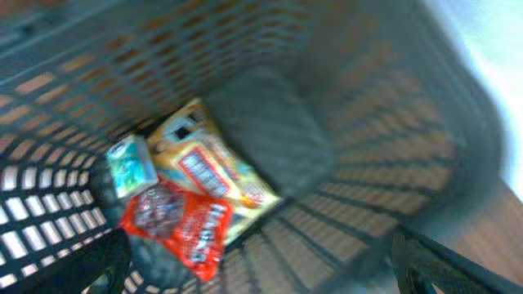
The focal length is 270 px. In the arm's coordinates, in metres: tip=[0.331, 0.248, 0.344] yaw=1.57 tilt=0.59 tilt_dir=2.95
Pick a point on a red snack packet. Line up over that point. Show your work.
Red snack packet: at (194, 241)
Spot straight below the gripper: (234, 195)
Offset right in the picture ≈ -0.053 m
Offset up in the picture ≈ -0.062 m
Picture right, in the arm's axes = (cos(yaw), sin(yaw)) = (cos(1.57), sin(1.57)) = (0.001, 1.000)
Picture up, in the arm's axes = (-sin(yaw), cos(yaw)) = (-1.000, 0.001)
Move = offset right × picture right + offset up × picture up = -0.053 × (0.001, 1.000) + (-0.062) × (-1.000, 0.001) = (0.062, -0.053) m
Target = tip + move = (0.331, 0.248) + (0.062, -0.053) = (0.393, 0.195) m
Distance to move = √(0.062² + (-0.053)²) = 0.082 m
Already lined up (within 0.02 m)? 0.082 ≥ 0.02, so no
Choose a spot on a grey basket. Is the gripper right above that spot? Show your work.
Grey basket: at (351, 107)
Spot straight below the gripper: (234, 195)
Offset right in the picture ≈ 0.149 m
Offset up in the picture ≈ 0.120 m
Picture right, in the arm's axes = (cos(yaw), sin(yaw)) = (cos(1.57), sin(1.57)) = (0.001, 1.000)
Picture up, in the arm's axes = (-sin(yaw), cos(yaw)) = (-1.000, 0.001)
Move = offset right × picture right + offset up × picture up = 0.149 × (0.001, 1.000) + 0.120 × (-1.000, 0.001) = (-0.120, 0.149) m
Target = tip + move = (0.331, 0.248) + (-0.120, 0.149) = (0.211, 0.397) m
Distance to move = √((-0.120)² + 0.149²) = 0.191 m
Lined up (within 0.02 m)? 0.191 ≥ 0.02, so no
